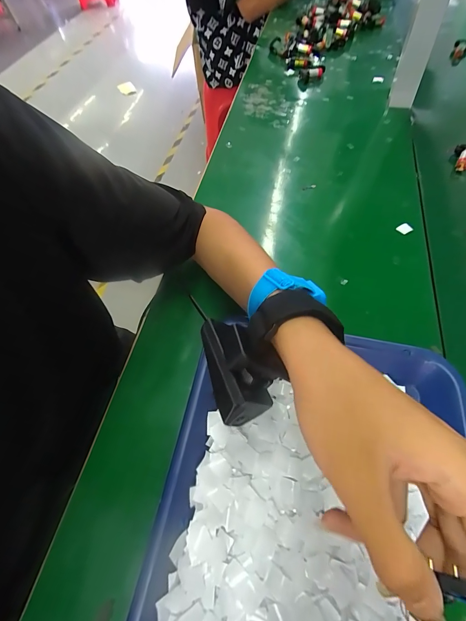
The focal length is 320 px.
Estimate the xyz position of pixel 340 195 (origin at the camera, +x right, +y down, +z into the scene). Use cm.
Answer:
(17.1, -18.4, 48.0)

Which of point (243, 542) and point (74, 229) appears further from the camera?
point (243, 542)

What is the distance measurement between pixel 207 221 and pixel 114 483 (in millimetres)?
272

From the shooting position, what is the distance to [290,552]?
0.897 feet

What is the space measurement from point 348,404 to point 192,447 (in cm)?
19.1

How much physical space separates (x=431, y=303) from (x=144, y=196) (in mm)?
342

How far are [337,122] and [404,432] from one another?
23.67 inches

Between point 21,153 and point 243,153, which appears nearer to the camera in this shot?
point 21,153

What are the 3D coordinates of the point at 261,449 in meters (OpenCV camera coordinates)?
(0.026, 0.124, 0.307)

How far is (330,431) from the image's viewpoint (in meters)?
0.160

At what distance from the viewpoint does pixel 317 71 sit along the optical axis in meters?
0.616

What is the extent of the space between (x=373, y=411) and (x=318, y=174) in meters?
0.438

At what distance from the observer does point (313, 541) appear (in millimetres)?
275

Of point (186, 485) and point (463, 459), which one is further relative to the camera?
point (186, 485)

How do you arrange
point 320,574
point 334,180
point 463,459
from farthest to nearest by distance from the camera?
1. point 334,180
2. point 320,574
3. point 463,459

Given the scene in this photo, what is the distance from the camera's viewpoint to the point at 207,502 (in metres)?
0.292

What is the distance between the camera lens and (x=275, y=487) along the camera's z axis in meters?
0.295

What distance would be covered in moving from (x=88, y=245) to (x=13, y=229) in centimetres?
5.2

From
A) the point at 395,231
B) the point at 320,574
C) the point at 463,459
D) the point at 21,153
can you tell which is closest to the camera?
the point at 463,459

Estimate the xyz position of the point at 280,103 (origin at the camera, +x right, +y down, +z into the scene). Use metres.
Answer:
(0.096, -0.419, 0.590)

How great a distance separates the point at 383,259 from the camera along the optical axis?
0.415 meters

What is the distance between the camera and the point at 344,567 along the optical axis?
26.6 cm

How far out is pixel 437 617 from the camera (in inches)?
5.64
